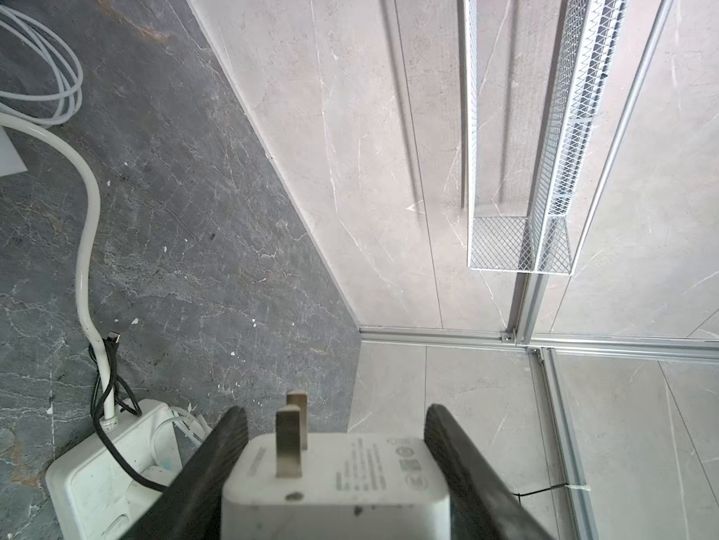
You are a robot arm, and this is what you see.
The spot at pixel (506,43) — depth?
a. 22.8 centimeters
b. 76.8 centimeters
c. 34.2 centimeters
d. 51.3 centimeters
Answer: c
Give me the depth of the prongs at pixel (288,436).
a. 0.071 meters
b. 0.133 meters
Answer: a
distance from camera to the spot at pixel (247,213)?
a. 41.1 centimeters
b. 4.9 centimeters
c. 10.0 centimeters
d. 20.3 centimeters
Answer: a
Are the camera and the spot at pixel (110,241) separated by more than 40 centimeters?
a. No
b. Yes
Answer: a
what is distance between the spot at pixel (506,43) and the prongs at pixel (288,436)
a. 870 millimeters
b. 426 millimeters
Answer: b
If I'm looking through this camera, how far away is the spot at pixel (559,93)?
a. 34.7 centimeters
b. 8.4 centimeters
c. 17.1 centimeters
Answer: a
